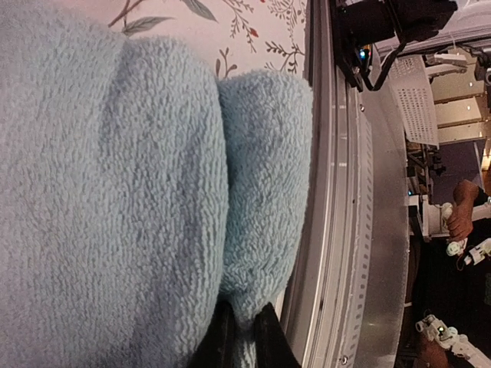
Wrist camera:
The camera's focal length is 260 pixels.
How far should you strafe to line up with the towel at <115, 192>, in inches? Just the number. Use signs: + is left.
+1.4
